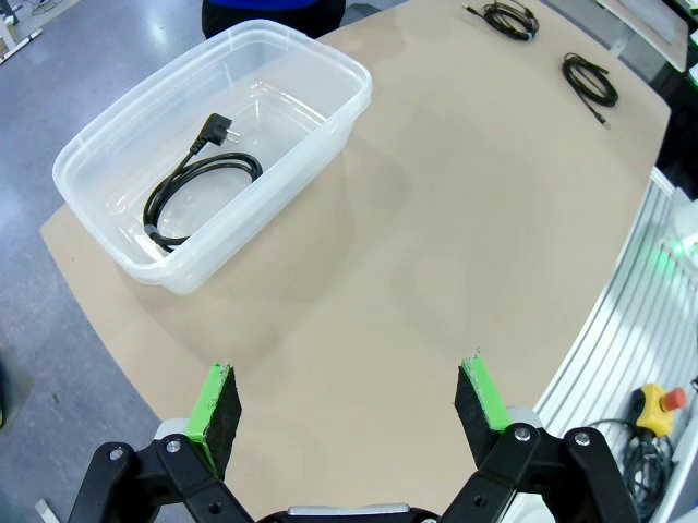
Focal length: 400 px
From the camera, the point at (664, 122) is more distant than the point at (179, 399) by 312 mm.
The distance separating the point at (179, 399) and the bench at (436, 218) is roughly 362 mm.
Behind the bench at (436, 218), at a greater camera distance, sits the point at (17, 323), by 694 mm.
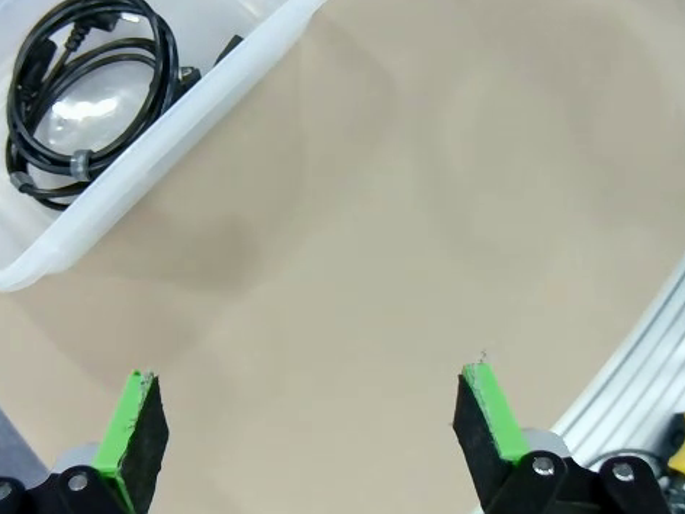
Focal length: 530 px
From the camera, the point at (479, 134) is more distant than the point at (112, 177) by 165 mm.
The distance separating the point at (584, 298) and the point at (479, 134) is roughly 171 mm.
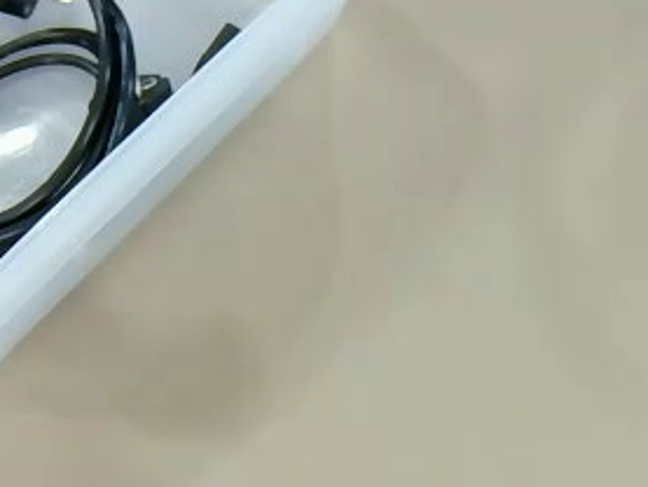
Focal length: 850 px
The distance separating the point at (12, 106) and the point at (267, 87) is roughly 128 mm.
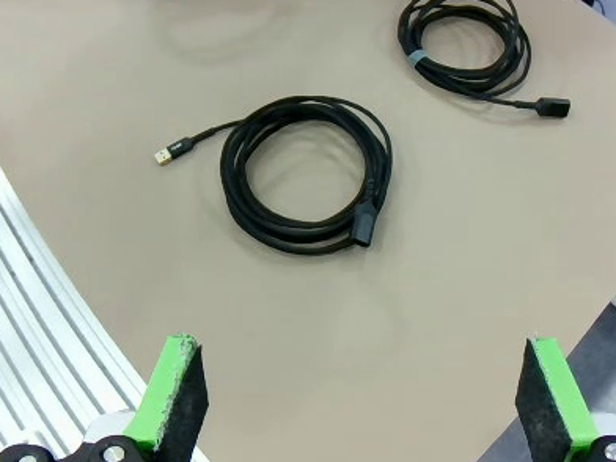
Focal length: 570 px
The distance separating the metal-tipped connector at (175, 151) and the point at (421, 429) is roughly 312 mm.
